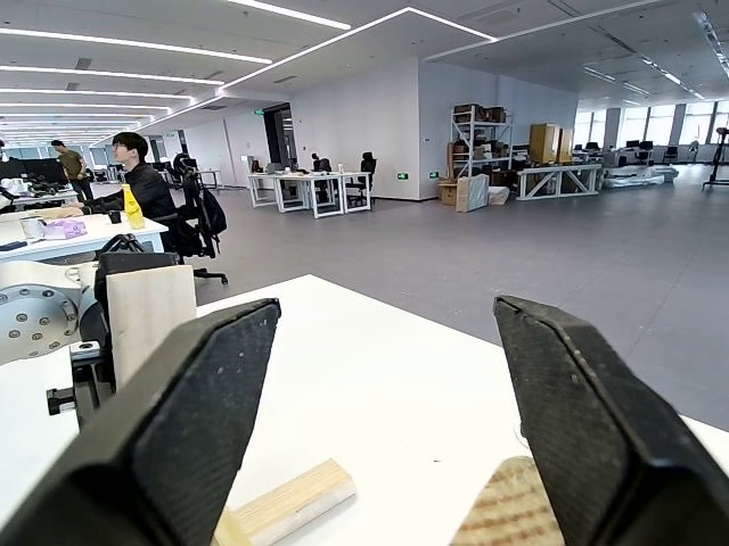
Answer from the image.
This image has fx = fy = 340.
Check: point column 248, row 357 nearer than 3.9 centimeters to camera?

no

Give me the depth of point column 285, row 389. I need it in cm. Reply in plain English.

48.8 centimeters from the camera.

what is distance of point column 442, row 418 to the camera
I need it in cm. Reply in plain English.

I'd say 41.7 centimeters.

